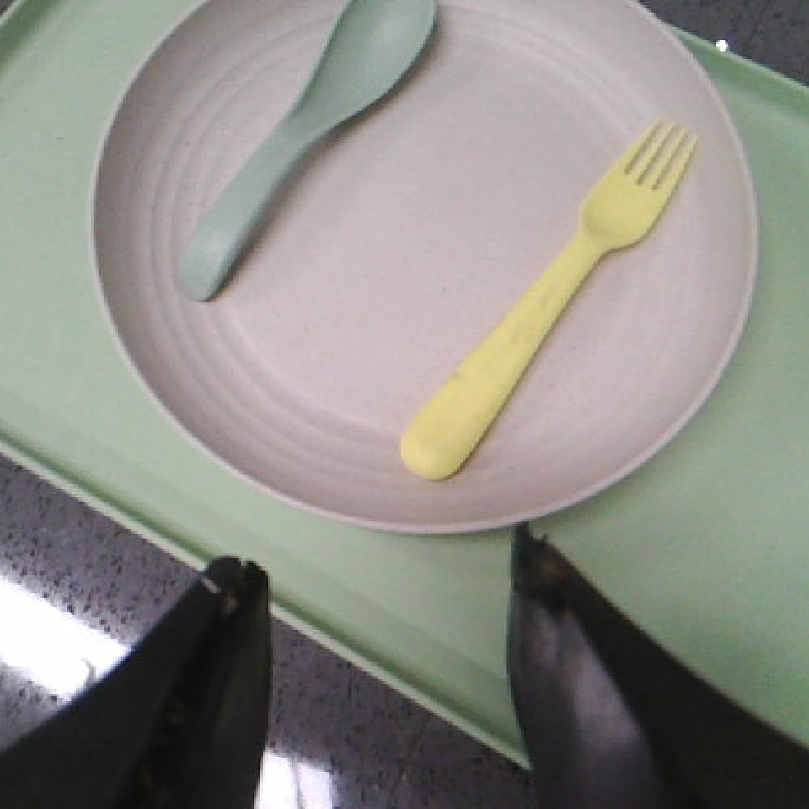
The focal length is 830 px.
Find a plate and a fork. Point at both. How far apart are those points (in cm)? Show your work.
Plate: pixel (405, 236), depth ≈ 30.6 cm
Fork: pixel (627, 201), depth ≈ 30.6 cm
Offset across the image ≈ 8.2 cm
Depth offset = 30.6 − 30.6 = 0.0 cm
Total distance = √(offset across the image² + depth offset²) = √(8.2² + 0.0²) = 8.2 cm
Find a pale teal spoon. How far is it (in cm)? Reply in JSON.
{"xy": [380, 34], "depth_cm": 31.7}
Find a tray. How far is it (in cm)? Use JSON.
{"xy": [754, 546], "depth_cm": 27.7}
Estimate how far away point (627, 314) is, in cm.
30.0
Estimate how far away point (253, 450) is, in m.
0.267
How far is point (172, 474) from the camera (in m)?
0.282
